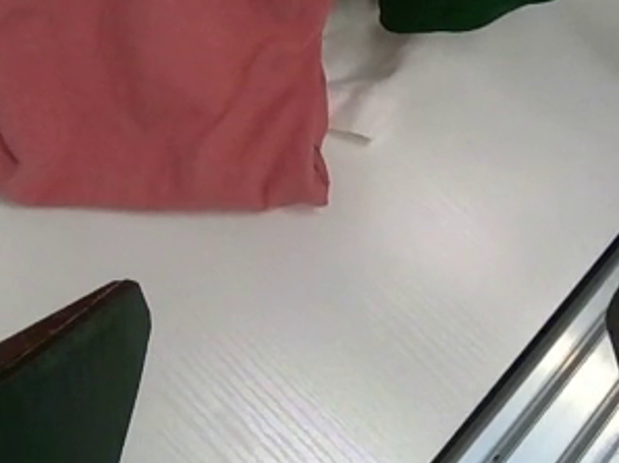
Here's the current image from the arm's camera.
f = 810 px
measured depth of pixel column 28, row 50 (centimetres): 38
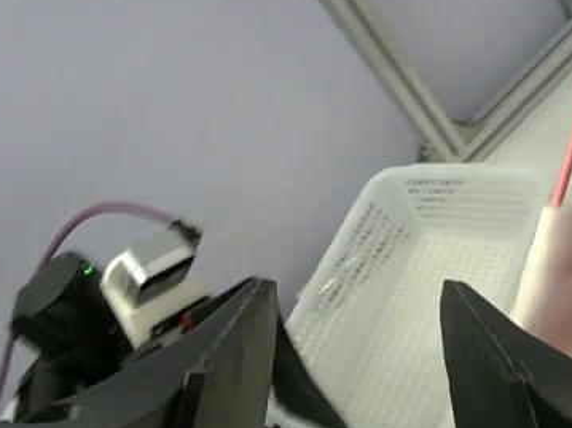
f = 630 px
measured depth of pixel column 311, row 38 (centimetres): 77
